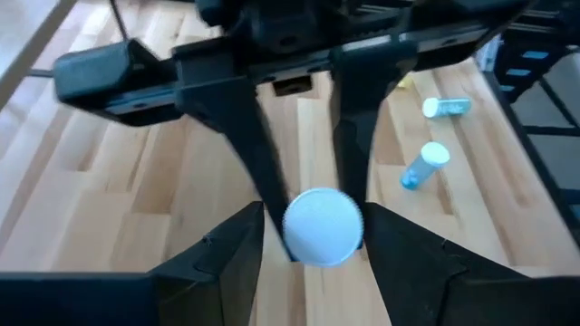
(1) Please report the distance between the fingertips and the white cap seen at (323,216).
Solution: Looks like 1 centimetre.
